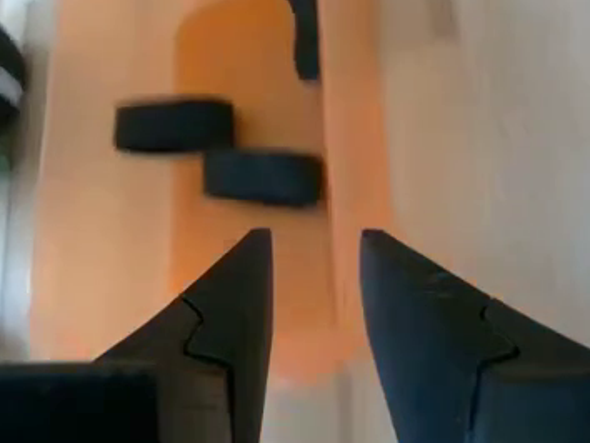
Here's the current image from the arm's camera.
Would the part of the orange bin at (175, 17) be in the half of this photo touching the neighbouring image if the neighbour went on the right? No.
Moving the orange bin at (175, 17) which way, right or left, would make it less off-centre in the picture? Right.
